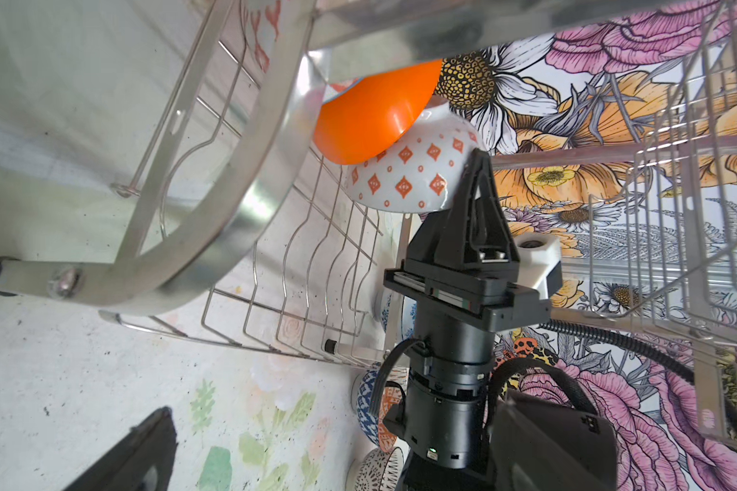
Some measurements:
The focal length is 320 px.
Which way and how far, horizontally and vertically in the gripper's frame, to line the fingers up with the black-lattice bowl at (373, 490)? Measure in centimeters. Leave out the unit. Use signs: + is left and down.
[-5.1, 36.2]

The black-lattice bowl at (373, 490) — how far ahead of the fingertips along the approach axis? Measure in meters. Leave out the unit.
0.176

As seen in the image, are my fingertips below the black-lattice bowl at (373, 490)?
no

